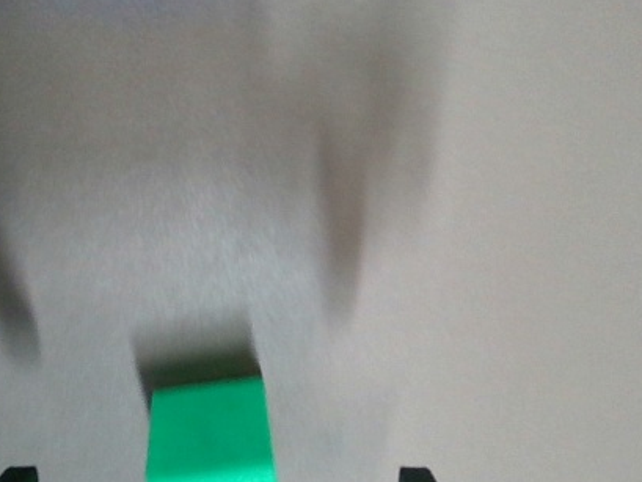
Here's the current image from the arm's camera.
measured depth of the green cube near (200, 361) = 18.6 centimeters
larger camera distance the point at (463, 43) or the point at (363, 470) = the point at (363, 470)
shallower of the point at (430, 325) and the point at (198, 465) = the point at (198, 465)
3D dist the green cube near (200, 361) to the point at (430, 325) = 7.4 centimeters
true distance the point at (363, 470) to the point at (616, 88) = 15.0 centimeters
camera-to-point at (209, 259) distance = 16.9 centimeters
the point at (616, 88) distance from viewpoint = 16.8 centimeters
